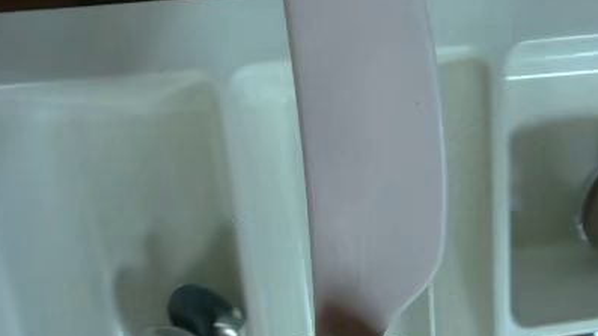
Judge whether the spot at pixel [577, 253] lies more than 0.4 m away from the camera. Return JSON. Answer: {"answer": false}
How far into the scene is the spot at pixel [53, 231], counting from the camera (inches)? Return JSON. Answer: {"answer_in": 7.7}
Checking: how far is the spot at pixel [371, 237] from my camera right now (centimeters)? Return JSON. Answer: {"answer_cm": 8.9}
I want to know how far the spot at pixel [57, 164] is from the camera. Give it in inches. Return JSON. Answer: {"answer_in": 7.7}
